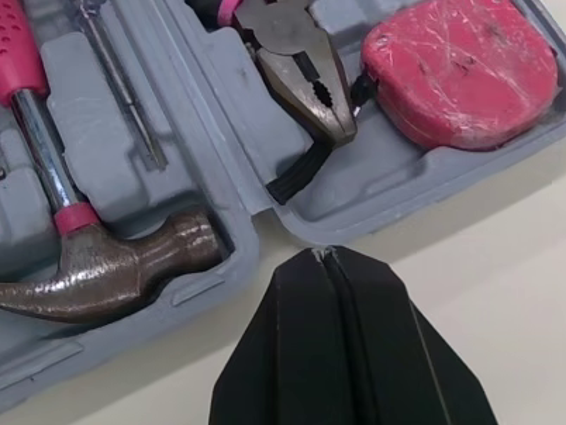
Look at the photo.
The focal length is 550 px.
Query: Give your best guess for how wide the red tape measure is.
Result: 5.7 cm
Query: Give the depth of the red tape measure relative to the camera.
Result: 17.9 cm
